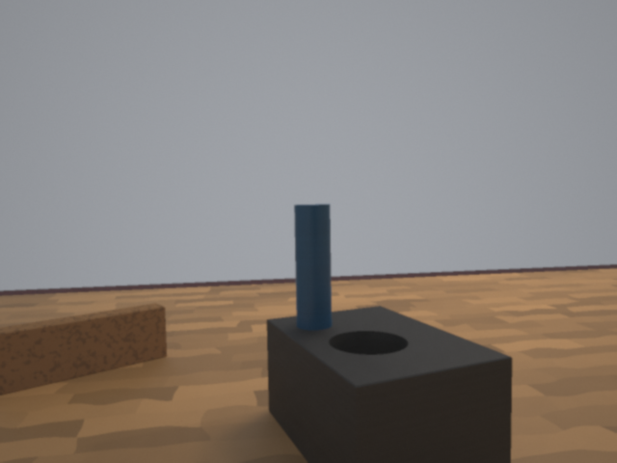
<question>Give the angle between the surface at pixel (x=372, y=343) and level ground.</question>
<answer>~90°</answer>
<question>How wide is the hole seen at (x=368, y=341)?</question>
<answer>~3.7cm</answer>
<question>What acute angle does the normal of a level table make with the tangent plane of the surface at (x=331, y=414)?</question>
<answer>~0°</answer>
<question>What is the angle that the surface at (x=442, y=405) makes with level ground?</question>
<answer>~90°</answer>
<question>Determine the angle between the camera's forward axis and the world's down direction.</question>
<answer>~86°</answer>
